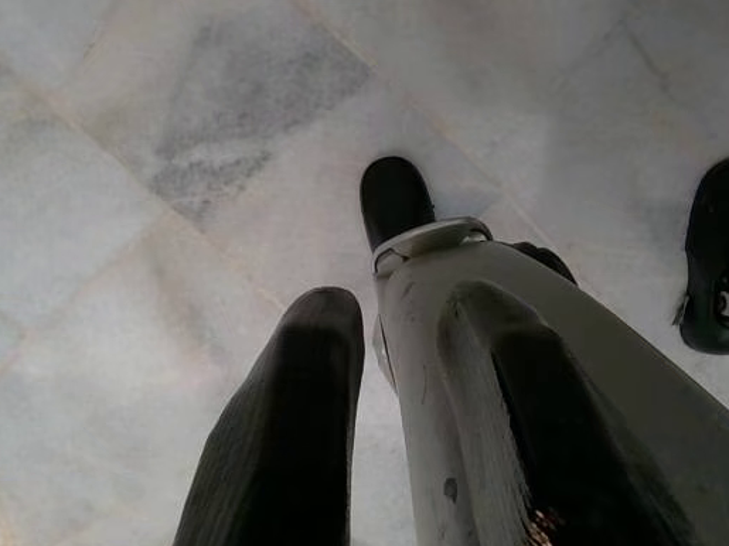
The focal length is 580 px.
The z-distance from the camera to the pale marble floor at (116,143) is 63 cm.
